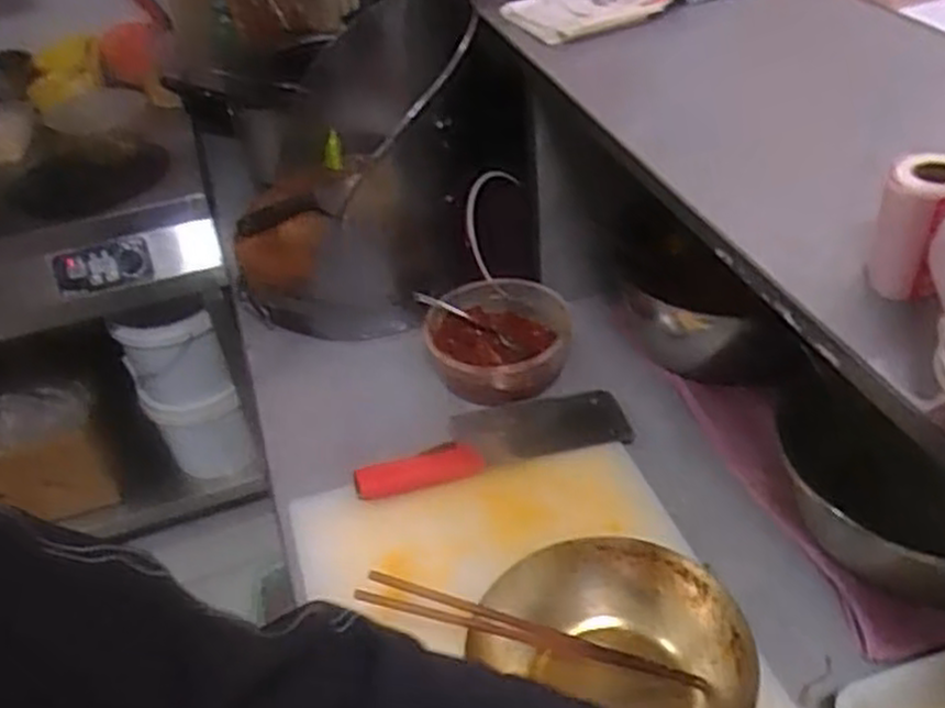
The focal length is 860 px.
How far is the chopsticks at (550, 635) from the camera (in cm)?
71.3
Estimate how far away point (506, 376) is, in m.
0.984
